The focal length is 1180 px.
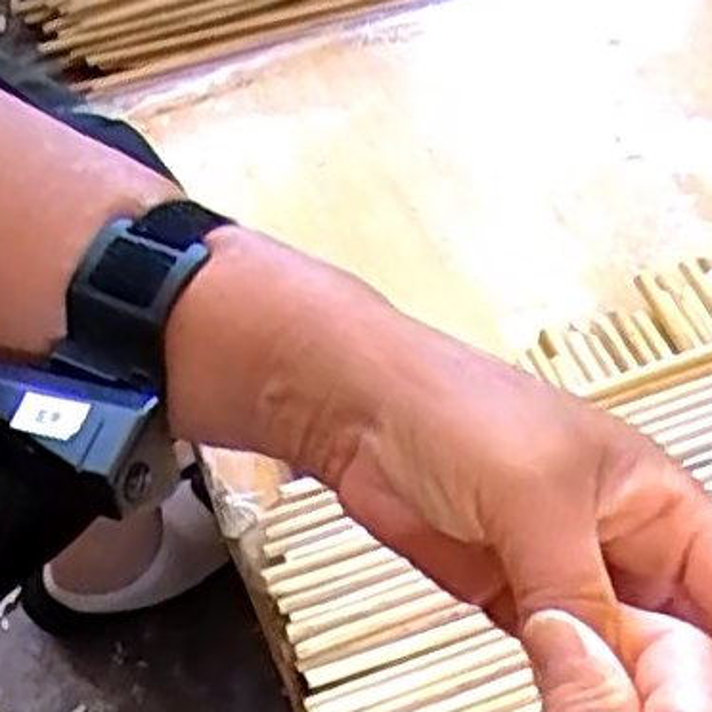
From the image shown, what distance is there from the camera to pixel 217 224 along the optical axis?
36.1 centimetres

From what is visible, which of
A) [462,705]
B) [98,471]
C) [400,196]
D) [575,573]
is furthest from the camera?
[400,196]

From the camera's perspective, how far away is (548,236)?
0.713 m

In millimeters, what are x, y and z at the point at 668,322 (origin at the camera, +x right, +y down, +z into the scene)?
(168, -18, 657)

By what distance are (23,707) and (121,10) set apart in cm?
64.0

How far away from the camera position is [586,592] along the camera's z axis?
291mm

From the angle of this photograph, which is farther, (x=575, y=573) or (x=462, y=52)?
(x=462, y=52)

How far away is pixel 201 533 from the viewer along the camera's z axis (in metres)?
0.801

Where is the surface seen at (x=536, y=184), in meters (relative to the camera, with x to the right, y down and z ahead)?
(0.107, -0.102, 0.717)

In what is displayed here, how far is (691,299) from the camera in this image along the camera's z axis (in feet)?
2.176

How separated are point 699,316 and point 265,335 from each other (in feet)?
1.272

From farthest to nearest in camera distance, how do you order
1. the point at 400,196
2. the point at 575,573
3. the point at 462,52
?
1. the point at 462,52
2. the point at 400,196
3. the point at 575,573

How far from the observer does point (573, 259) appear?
70.3cm

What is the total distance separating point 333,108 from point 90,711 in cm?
43.7

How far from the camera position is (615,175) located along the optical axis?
0.756 metres

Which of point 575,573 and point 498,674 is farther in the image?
point 498,674

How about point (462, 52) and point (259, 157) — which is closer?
point (259, 157)

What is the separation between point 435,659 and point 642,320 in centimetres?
22.1

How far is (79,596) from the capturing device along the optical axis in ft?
2.450

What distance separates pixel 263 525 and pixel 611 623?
0.312 metres

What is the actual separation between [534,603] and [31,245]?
183 millimetres

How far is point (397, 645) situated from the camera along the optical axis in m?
0.557

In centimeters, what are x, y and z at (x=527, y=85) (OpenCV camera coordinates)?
(12.0, -19.1, 85.3)
